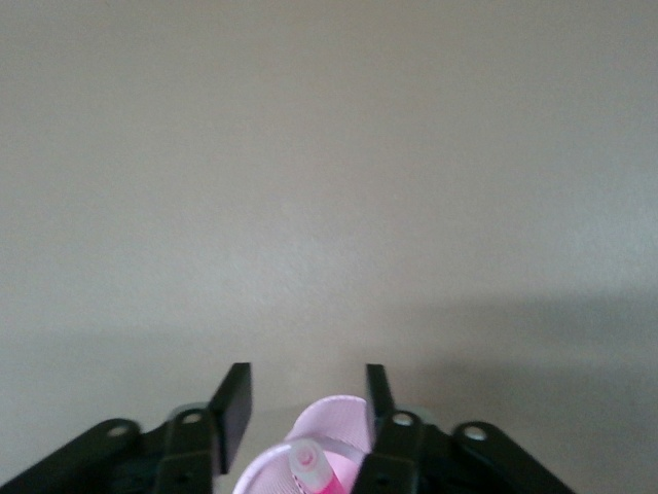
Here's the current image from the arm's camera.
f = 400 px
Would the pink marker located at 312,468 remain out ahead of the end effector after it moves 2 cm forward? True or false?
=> true
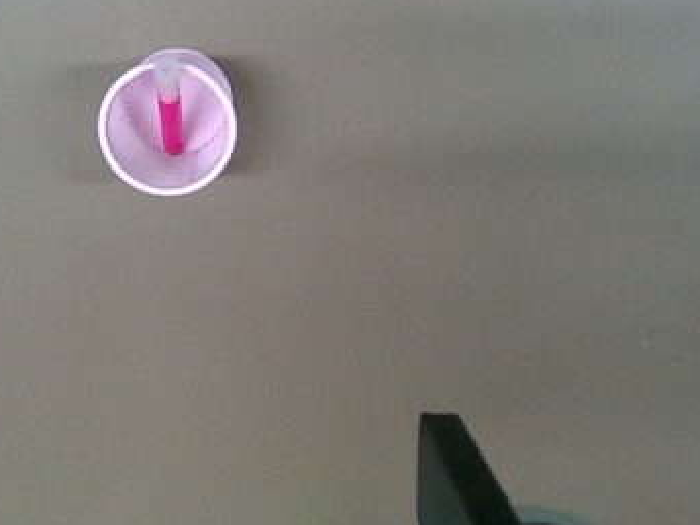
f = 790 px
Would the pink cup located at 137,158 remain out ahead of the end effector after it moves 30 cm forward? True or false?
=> true
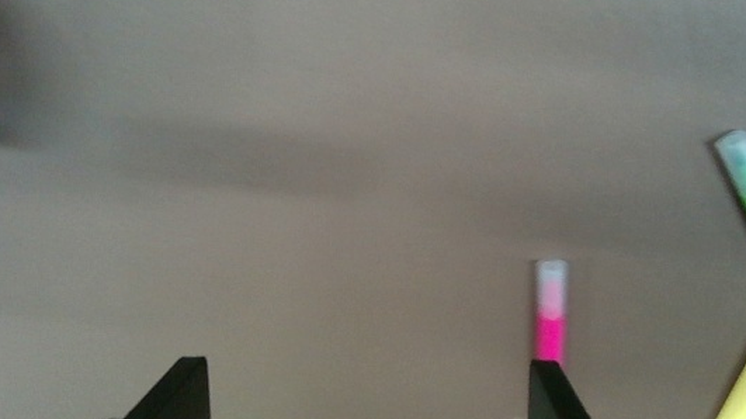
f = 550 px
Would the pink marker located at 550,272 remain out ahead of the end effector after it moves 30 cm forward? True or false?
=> false
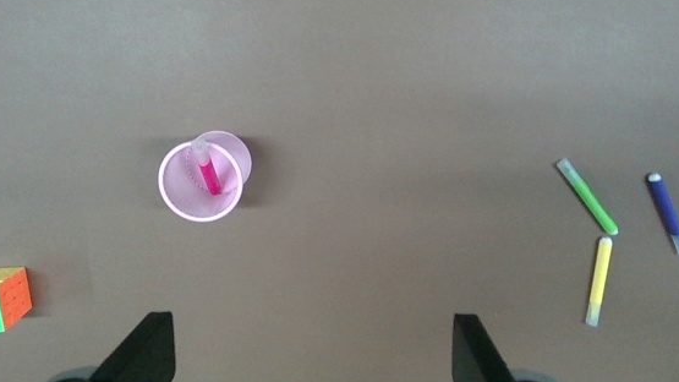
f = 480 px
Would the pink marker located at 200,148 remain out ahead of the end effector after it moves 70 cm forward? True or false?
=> false
